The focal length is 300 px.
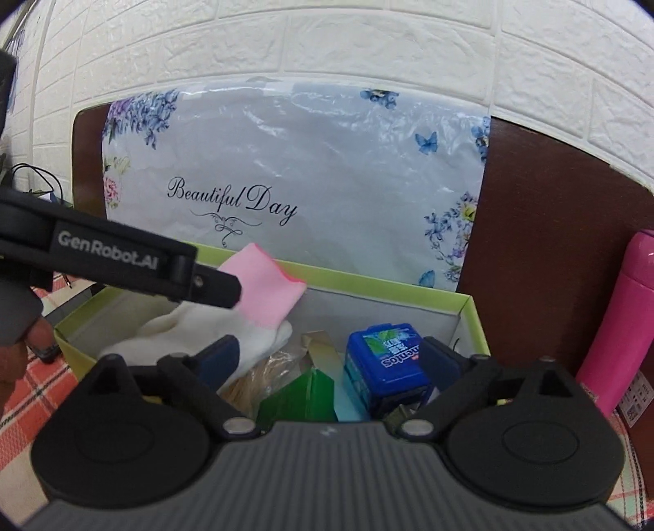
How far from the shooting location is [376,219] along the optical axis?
0.834 feet

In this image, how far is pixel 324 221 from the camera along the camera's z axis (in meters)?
0.270

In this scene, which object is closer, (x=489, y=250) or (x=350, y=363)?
(x=350, y=363)

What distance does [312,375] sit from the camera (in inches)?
7.12

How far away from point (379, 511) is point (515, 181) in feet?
0.807

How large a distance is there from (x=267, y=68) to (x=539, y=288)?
1.102ft

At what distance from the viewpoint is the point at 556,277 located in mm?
215

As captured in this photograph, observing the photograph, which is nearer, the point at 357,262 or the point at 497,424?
the point at 497,424

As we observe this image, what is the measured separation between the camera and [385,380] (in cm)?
17.5

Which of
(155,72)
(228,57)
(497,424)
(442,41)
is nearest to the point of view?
(497,424)

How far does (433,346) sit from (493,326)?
0.177 m

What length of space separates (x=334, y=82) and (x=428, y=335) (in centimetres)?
24.4

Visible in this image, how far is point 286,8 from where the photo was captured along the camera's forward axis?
0.227 meters

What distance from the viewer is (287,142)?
0.255 m

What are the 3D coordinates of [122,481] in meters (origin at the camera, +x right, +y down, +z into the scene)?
(-0.035, 0.037, 0.033)

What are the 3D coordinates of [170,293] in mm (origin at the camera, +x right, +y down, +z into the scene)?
(-57, 10, 100)

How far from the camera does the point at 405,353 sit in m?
0.194

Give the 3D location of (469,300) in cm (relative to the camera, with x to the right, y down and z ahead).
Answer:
(11.7, 3.0, 23.3)

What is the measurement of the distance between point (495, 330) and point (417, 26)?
290 mm

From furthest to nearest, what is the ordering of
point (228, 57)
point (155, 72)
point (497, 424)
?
point (155, 72) > point (228, 57) > point (497, 424)

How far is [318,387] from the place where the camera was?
17.7 centimetres

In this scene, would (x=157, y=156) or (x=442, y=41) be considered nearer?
(x=442, y=41)
